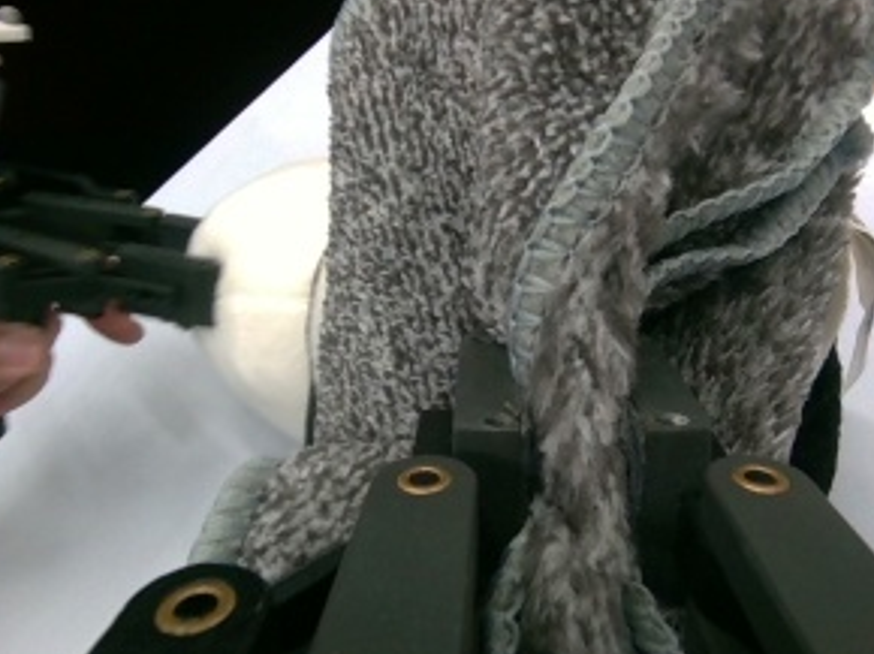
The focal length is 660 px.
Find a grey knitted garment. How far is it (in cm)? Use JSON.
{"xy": [604, 140], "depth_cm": 8.3}
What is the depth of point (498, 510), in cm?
7.8
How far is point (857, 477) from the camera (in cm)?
21.6
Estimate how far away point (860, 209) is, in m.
0.272
